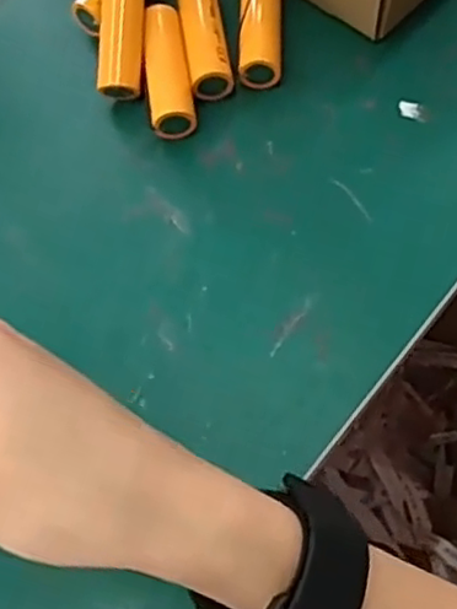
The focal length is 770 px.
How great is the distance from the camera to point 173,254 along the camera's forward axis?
1.183 feet

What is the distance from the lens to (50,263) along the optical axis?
361mm

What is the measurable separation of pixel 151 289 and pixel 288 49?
0.153 m

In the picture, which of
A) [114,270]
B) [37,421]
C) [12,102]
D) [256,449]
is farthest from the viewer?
[12,102]

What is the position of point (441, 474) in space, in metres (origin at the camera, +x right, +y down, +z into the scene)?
(0.233, 0.186, 0.839)

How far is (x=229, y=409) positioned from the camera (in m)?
0.333

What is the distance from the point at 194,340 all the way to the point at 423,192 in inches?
5.18

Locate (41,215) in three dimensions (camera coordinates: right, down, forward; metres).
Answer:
(-0.091, -0.043, 0.372)

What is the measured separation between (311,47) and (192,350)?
179 millimetres

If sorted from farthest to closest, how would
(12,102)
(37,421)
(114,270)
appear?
(12,102) → (114,270) → (37,421)

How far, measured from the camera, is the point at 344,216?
14.31 inches

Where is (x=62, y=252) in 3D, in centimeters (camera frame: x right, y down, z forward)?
(-7.9, -2.5, 36.4)

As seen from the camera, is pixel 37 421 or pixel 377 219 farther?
pixel 377 219

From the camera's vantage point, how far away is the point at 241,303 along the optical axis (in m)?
0.349

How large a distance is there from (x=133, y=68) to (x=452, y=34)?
0.567 ft

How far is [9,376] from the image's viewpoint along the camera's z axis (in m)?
0.209

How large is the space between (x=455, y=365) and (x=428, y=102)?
544 millimetres

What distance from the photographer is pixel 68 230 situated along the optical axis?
1.211ft

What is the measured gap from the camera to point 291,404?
330 mm

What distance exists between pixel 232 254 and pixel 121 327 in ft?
0.203

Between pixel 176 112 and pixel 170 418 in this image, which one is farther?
pixel 176 112

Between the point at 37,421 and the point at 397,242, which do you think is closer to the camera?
the point at 37,421

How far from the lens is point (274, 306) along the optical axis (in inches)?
13.71
